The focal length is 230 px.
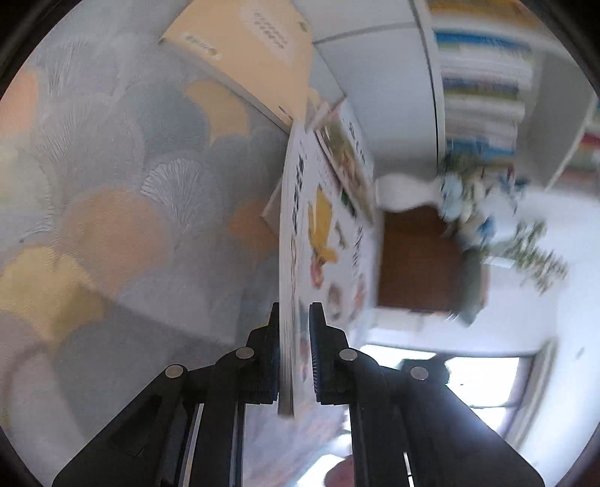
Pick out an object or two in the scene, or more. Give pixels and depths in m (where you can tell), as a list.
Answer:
- fan-patterned cloth [113,187]: 0.073 m
- white picture book [326,240]
- tan book [255,53]: 0.136 m

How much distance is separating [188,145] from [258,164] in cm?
6.3

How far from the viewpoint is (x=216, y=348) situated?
0.137 meters

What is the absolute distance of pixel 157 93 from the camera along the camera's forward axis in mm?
80

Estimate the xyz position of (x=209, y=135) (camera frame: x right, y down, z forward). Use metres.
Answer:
(-0.050, -0.065, 0.115)

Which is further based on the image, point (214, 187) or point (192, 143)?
point (214, 187)

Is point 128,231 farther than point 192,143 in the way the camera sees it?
No

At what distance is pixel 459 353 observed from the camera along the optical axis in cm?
136.6

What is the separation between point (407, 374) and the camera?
0.066 metres

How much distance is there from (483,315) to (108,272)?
77.82 inches

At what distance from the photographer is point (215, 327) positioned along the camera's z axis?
0.444 feet

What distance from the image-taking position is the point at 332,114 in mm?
281

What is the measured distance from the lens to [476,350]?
50.72 inches

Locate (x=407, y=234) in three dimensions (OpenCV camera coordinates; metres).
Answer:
(0.321, -0.045, 0.619)

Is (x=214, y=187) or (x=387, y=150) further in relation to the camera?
(x=387, y=150)

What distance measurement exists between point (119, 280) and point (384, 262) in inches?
25.31

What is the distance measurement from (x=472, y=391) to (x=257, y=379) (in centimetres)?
218.7

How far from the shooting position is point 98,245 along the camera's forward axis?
0.071m
